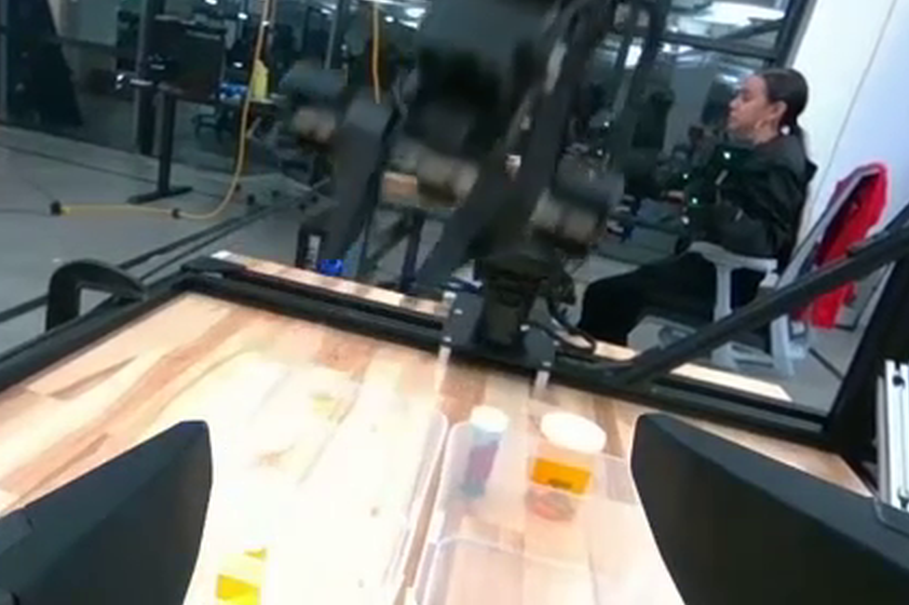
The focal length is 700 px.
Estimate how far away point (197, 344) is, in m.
0.684
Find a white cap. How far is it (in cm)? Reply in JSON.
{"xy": [571, 431], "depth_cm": 50.4}
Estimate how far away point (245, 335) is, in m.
0.730
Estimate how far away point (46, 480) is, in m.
0.445
